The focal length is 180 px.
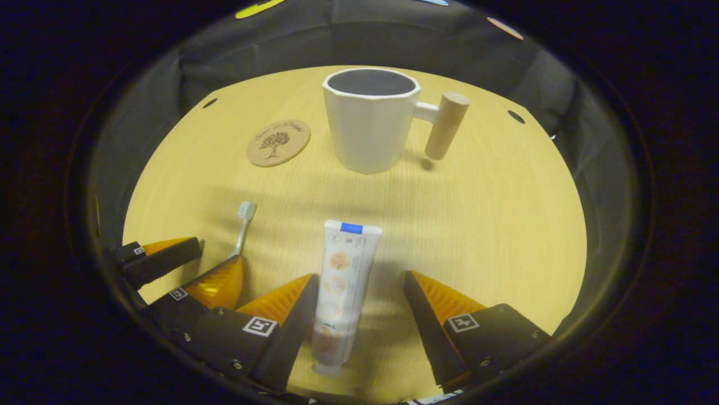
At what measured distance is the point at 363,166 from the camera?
0.605 ft

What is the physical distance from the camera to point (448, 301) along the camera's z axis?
9.2cm

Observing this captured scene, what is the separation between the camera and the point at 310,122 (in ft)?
0.77

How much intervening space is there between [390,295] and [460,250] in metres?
0.09

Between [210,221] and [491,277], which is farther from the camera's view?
[210,221]

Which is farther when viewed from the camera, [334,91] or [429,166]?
[429,166]

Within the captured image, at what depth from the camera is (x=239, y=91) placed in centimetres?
31.5

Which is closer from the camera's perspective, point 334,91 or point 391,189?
point 334,91

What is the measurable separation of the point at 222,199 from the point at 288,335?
204 millimetres

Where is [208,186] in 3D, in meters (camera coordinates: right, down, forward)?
(-0.221, -0.034, 0.191)

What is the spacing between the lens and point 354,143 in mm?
155

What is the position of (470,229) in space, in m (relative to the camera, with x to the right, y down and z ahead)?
(0.120, 0.027, 0.169)

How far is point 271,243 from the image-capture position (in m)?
0.17

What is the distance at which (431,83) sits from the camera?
1.002ft

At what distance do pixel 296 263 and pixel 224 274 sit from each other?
75mm

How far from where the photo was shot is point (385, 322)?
0.444 feet

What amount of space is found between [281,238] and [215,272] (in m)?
0.08

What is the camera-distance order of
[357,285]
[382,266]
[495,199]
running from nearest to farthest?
[357,285], [382,266], [495,199]

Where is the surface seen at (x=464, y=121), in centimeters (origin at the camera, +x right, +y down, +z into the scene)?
(18.3, -17.0, 24.2)

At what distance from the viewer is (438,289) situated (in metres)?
0.11

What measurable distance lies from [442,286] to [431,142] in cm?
14.9

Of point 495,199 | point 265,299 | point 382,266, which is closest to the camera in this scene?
point 265,299

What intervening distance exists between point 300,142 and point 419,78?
0.36m
